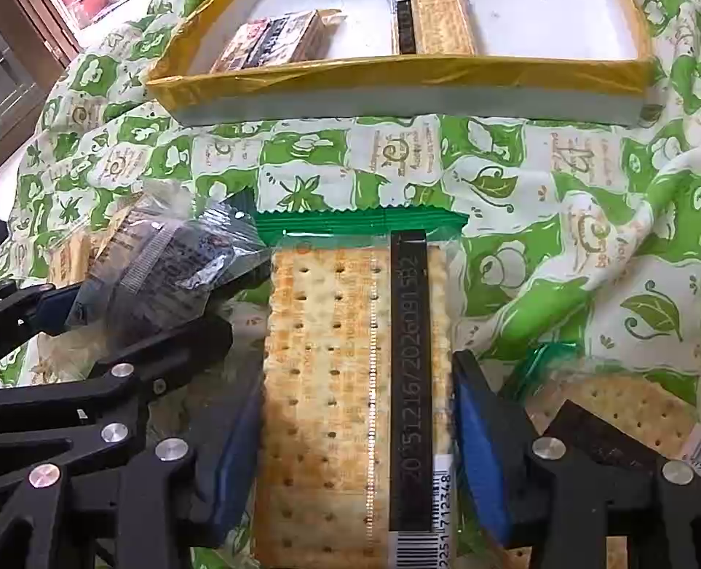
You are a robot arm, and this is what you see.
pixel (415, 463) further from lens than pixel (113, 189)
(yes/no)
no
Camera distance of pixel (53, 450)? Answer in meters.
That's 0.088 metres.
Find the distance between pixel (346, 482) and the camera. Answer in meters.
0.095 metres, roughly.
